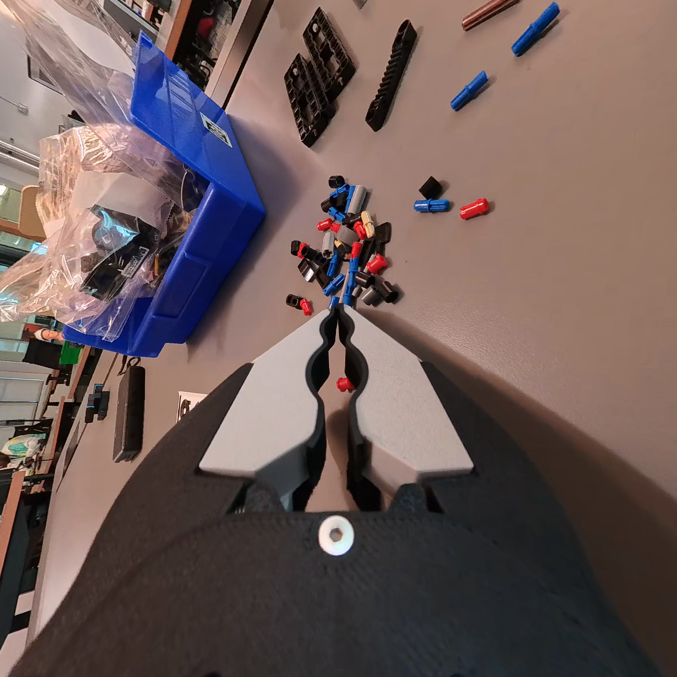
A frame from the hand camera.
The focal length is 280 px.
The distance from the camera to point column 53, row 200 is 0.303 m.
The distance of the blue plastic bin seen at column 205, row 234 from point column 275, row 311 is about 0.085 m.
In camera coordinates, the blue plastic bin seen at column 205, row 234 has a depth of 0.223 m.
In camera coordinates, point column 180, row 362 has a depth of 0.335 m.
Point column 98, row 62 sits 0.199 m from the camera.
